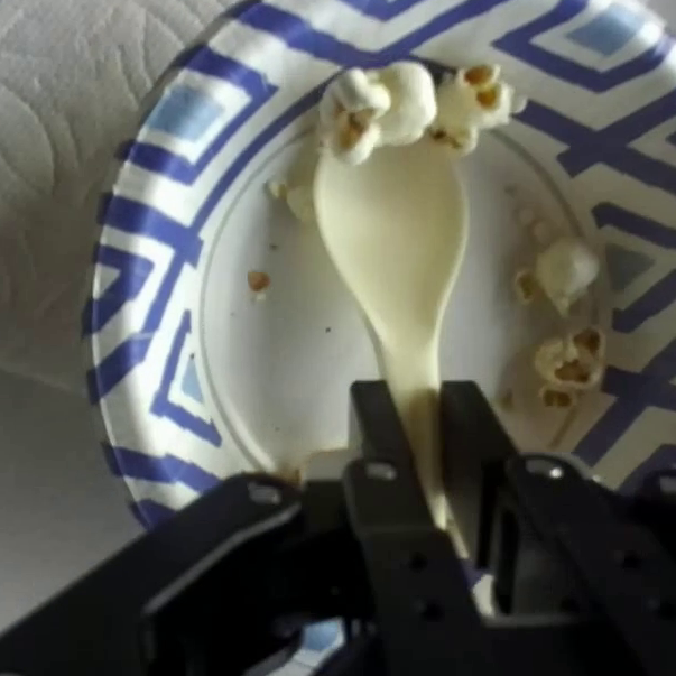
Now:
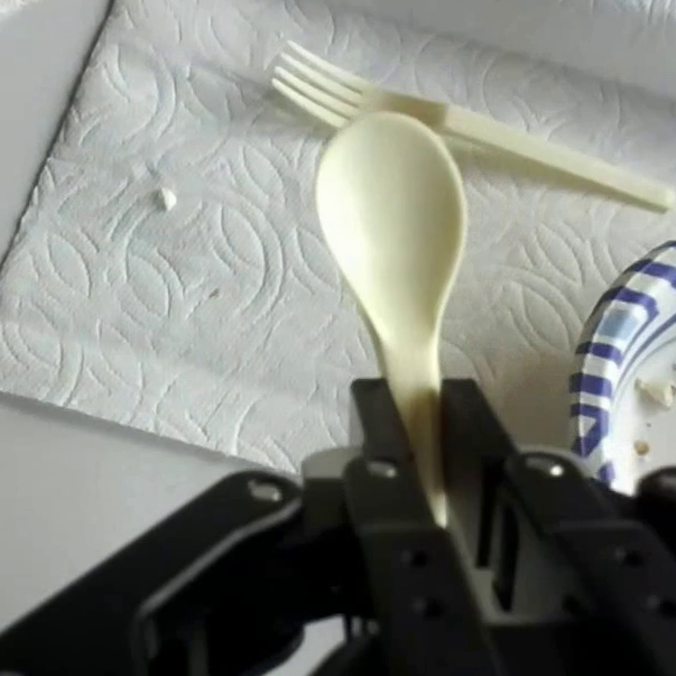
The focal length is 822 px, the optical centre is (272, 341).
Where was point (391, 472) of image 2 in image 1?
on the gripper
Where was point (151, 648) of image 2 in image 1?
on the gripper
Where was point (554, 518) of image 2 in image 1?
on the gripper
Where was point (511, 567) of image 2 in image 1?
on the gripper
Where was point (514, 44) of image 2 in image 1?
out of view
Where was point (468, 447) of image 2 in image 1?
on the gripper
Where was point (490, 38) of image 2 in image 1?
out of view
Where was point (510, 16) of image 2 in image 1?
out of view
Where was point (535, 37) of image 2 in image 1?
out of view
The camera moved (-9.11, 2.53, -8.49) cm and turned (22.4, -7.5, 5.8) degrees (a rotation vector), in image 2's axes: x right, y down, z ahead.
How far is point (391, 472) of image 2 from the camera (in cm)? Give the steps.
Match in image 1: it moves with the camera, so can't triangulate
Depth by eye ≈ 12.7 cm
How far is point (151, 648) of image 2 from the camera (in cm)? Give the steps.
Match in image 1: it moves with the camera, so can't triangulate
Depth by eye ≈ 9.4 cm
